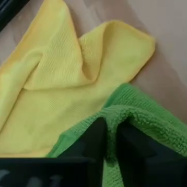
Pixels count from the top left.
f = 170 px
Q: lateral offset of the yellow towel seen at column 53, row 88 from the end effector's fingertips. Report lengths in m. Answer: Should be 0.057 meters to the left.
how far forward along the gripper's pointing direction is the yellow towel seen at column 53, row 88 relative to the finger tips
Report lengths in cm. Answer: About 10.3 centimeters, forward only.
